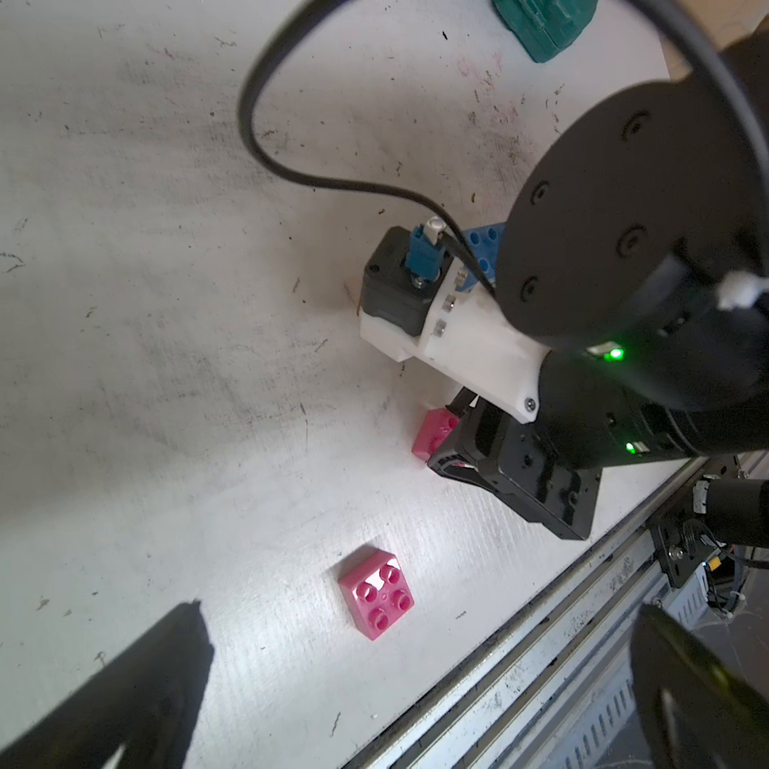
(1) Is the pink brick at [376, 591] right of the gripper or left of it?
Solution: left
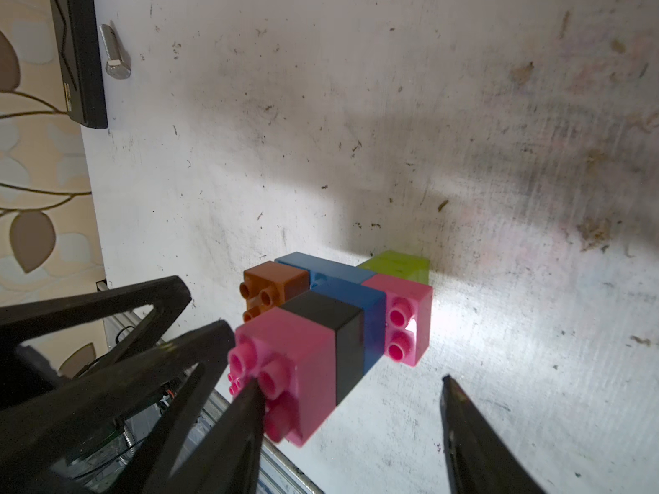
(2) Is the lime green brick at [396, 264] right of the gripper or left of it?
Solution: right
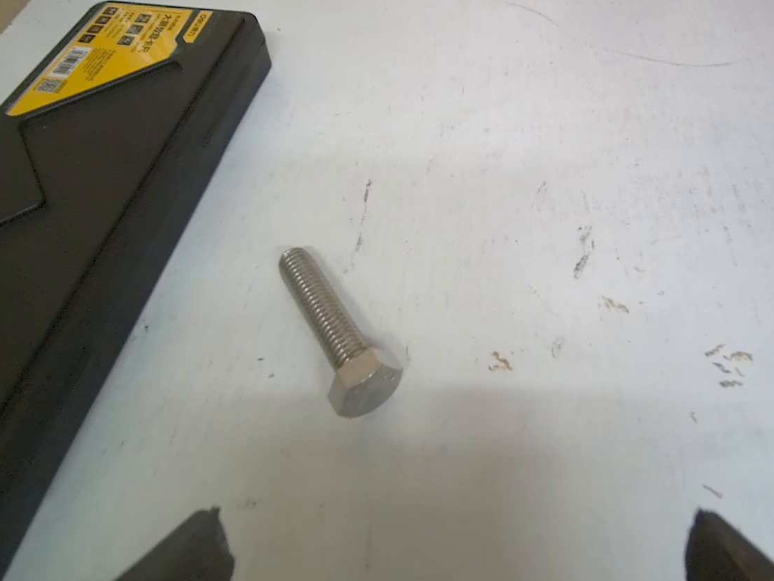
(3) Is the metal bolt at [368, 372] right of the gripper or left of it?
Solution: left
